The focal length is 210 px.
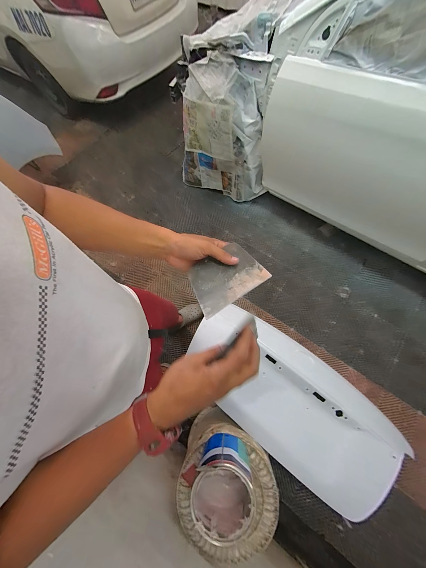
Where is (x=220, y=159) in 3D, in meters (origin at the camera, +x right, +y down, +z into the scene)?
(0.054, -0.919, 1.536)

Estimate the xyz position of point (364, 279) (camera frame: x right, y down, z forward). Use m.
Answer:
(1.084, -0.032, 1.493)

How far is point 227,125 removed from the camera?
1.290 m

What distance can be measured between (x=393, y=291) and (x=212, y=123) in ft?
5.479

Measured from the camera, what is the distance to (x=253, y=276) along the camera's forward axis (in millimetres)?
393

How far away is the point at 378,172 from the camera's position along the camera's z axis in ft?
3.314

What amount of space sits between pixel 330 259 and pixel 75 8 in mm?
2429

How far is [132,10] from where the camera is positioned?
1.576m

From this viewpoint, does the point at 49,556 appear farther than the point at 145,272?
No

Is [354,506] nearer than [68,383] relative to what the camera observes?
No

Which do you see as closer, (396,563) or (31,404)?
(31,404)

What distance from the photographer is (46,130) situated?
4.945 feet

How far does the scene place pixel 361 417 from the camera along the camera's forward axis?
2.655ft

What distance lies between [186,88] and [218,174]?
0.551 meters

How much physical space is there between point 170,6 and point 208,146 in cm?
133.3

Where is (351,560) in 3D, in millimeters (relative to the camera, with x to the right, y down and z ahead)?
(639, 1272, 961)

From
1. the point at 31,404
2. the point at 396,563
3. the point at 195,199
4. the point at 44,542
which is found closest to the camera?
the point at 31,404

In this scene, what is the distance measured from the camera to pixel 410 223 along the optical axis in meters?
1.050

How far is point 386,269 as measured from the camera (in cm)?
153.0

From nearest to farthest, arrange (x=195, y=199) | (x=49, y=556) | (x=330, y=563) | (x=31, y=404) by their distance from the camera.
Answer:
(x=31, y=404)
(x=49, y=556)
(x=330, y=563)
(x=195, y=199)

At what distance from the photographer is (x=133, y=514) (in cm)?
61.6

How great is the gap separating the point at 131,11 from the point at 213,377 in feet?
8.552

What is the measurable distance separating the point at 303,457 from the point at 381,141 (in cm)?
132.6
